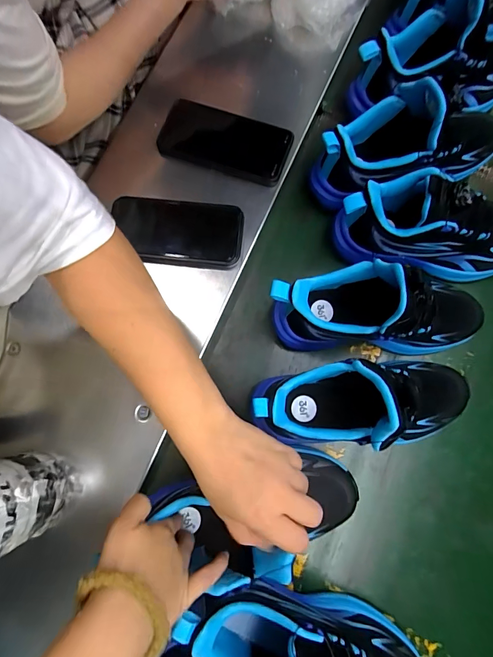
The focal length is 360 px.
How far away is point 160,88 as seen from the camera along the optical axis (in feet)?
1.729

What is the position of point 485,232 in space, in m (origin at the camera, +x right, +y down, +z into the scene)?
(0.253, -0.102, 0.393)

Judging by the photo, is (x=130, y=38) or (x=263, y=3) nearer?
(x=130, y=38)

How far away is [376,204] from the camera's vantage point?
368mm

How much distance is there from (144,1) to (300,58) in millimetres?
237

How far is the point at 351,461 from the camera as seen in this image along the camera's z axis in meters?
0.418

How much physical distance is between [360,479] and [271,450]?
0.189 metres

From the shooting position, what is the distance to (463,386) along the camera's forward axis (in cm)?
39.2

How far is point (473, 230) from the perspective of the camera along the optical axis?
1.274 feet

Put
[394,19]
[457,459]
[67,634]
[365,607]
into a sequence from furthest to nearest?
1. [394,19]
2. [457,459]
3. [365,607]
4. [67,634]

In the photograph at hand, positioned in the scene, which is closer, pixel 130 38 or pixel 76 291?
pixel 76 291

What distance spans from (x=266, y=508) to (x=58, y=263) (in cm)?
22.2

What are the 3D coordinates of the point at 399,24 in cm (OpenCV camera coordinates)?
(20.1, -40.1, 47.8)

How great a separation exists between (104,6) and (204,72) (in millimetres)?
144

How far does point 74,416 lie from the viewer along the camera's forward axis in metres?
0.545

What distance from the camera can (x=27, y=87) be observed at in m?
0.327

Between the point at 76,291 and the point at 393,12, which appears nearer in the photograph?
the point at 76,291

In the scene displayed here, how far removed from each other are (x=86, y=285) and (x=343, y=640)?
35.3 cm

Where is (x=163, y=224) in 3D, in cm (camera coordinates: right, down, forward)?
(-10.1, -12.6, 43.6)

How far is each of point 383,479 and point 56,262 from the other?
0.397 m

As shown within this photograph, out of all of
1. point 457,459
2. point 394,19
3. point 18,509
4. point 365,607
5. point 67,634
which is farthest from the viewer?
point 394,19

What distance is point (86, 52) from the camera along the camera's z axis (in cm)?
45.9

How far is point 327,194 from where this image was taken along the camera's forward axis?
0.455m
